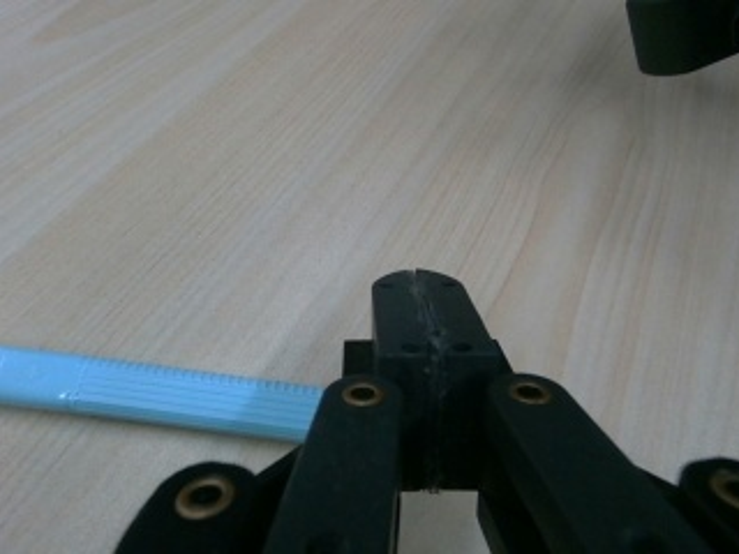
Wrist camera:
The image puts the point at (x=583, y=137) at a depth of 183mm.
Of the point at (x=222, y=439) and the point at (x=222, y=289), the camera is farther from the point at (x=222, y=289).
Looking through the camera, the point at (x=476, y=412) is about 75mm away.
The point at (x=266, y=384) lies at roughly 114mm from the camera.
